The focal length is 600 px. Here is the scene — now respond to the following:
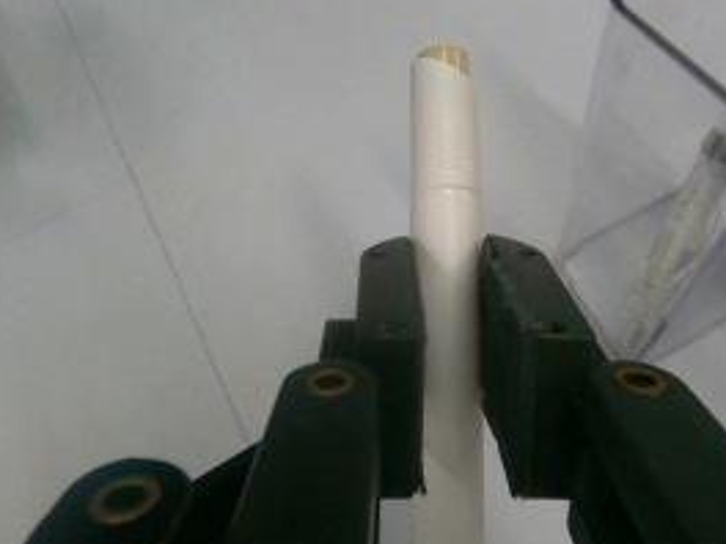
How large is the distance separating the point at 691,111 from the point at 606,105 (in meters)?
0.024

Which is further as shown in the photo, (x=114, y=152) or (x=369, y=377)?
(x=114, y=152)

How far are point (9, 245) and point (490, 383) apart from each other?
204 millimetres

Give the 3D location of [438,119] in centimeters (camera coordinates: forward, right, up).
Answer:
(10.4, 1.4, 2.7)

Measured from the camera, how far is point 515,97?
221 mm

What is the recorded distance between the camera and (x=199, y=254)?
0.694ft

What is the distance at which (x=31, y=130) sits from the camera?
0.253m

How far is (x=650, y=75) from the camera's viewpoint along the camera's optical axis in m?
0.100

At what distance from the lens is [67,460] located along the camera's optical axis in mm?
185

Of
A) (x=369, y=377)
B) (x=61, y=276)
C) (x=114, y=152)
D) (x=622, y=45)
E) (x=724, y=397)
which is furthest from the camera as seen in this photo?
(x=114, y=152)

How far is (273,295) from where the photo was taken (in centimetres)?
19.9

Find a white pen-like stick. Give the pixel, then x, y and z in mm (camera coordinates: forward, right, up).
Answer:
[444, 155], at (103, 14, 20)

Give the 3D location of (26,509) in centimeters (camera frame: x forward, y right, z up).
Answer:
(18.0, -9.8, -6.9)

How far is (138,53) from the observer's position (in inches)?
10.43

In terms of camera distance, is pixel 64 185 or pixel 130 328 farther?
pixel 64 185

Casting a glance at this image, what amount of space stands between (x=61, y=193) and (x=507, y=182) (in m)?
0.169

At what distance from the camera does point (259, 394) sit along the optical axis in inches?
7.25

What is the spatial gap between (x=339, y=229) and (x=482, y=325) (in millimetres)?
115
